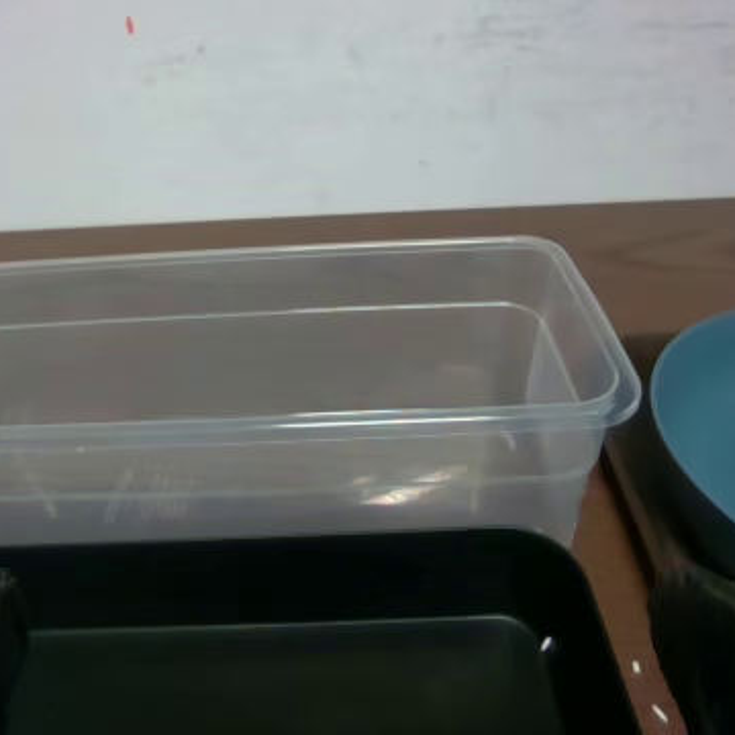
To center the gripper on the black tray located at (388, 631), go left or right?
right
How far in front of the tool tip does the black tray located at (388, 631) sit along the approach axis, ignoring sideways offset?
Approx. 11.6 centimetres.
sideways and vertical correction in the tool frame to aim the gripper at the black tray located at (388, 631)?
1.9 centimetres right and 13.3 centimetres down.
